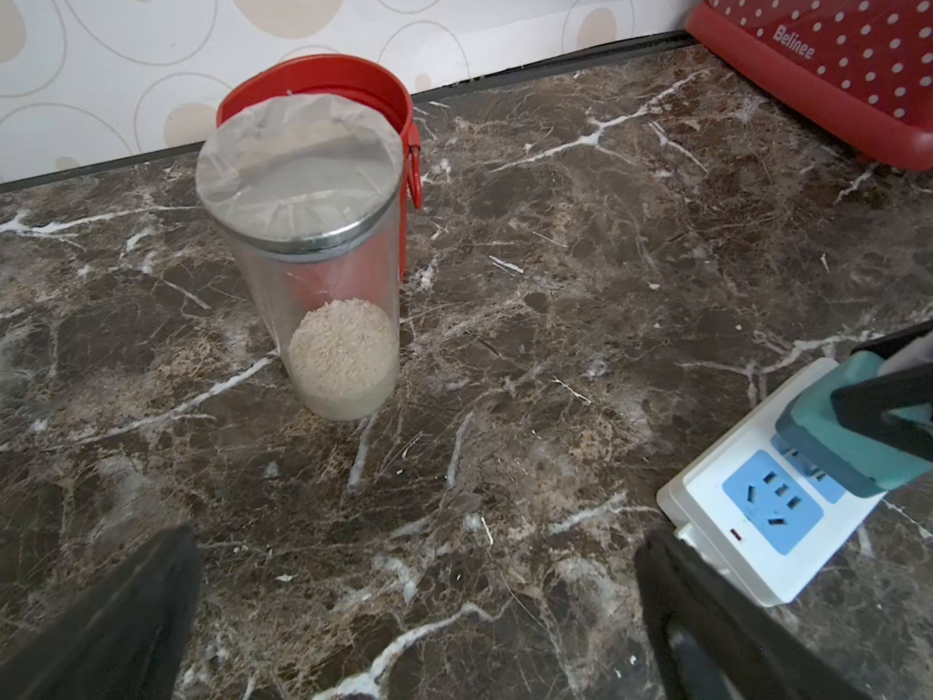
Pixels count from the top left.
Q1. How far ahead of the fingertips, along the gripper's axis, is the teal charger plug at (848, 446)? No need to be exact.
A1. Around 8 centimetres forward.

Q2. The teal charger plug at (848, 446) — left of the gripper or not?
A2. No.

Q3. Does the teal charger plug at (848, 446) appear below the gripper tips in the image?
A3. No.

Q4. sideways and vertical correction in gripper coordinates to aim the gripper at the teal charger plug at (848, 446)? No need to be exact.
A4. Shift 18 centimetres right and 5 centimetres down.

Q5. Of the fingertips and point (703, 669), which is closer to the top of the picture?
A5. The fingertips are nearer the top of the picture than point (703, 669).

